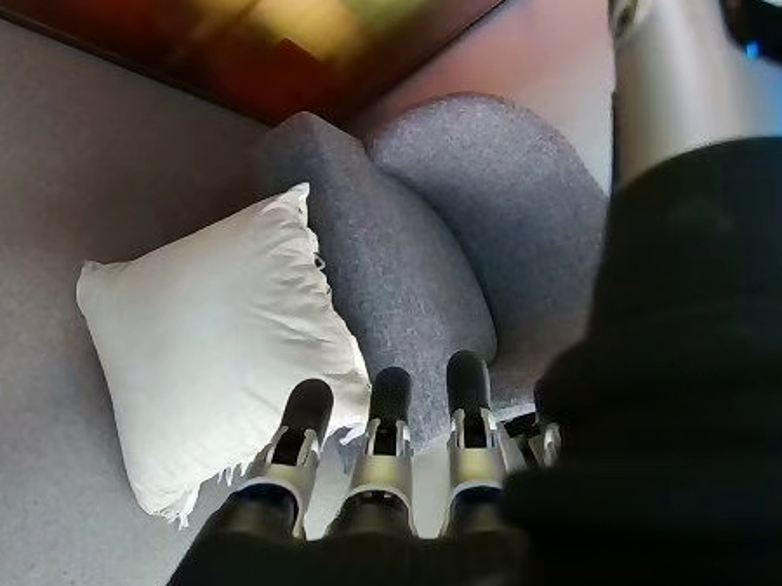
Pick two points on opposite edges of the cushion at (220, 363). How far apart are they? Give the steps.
Actual span ≈ 34.0 cm
Endpoints: (110, 398), (344, 324)
Apparent span = √((344 − 110)² + (398 − 324)²) = 245 px
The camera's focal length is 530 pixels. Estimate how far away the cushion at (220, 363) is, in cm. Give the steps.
Distance = focal length × actual span / apparent span = 530 × 34.0 / 245 = 73.6 cm
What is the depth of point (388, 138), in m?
1.085
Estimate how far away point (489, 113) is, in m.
1.147
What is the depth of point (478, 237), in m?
1.349
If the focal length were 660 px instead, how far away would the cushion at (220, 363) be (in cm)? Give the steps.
Distance = focal length × actual span / apparent span = 660 × 34.0 / 245 = 91.6 cm
